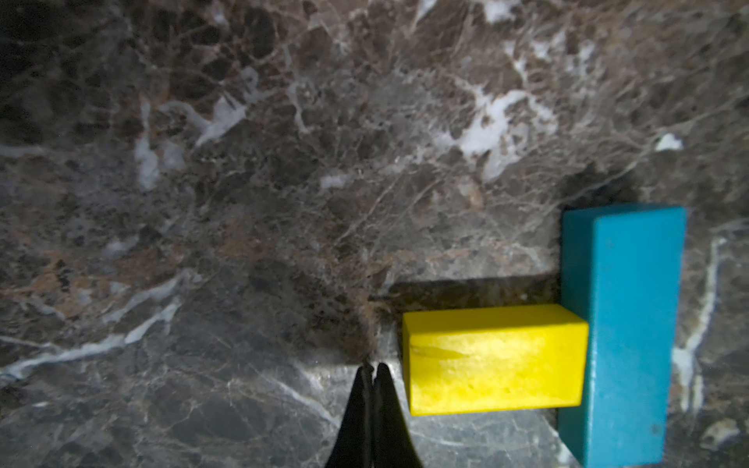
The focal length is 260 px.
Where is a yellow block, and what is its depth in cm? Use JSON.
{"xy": [495, 358], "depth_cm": 8.8}
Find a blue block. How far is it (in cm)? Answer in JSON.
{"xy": [622, 244], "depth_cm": 8.2}
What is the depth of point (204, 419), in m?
0.11
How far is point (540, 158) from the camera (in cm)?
9.2
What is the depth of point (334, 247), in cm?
9.5
